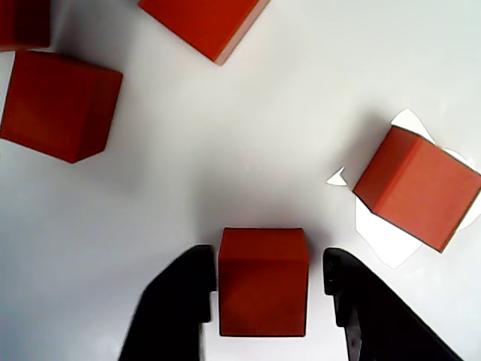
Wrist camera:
(1) In the real world, how wide is the cube in mm? No need to be exact.
Solution: Around 20 mm.
(2) If I'm looking through this camera, how far away is the neighbour in mm? No need to be exact.
Solution: Around 89 mm.
(3) distance camera the cube
(Unit: mm) No need to be exact.
Solution: Around 92 mm.
(4) What's the straight distance from the neighbour at x=416, y=188 over to the cube at x=263, y=280 in mm? No need to be exact.
Solution: Around 41 mm.
